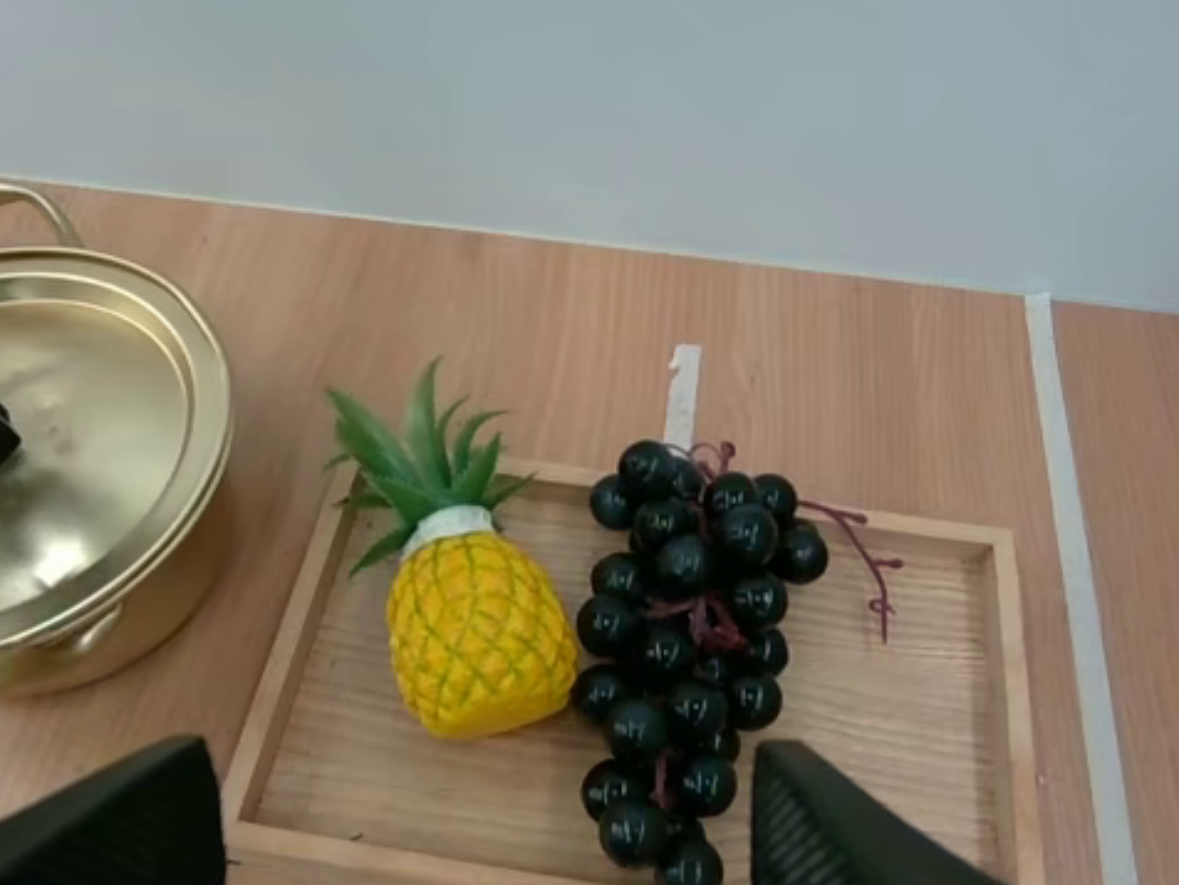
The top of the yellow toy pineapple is 2.6 in above the tabletop.
